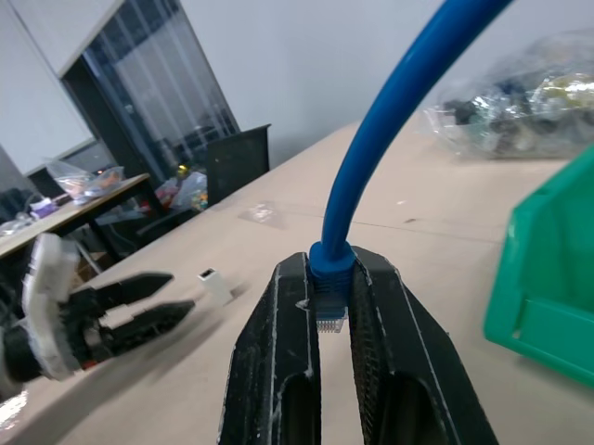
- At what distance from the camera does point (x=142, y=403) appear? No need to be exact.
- 269 millimeters.
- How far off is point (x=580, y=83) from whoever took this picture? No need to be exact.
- 314 millimeters.
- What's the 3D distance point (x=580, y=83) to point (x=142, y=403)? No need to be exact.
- 445 millimeters.
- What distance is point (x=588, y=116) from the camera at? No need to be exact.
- 308 millimeters.
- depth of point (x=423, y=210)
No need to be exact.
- 366 millimeters.
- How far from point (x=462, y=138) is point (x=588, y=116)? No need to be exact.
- 123 millimeters.
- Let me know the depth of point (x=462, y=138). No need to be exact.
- 417 millimeters.
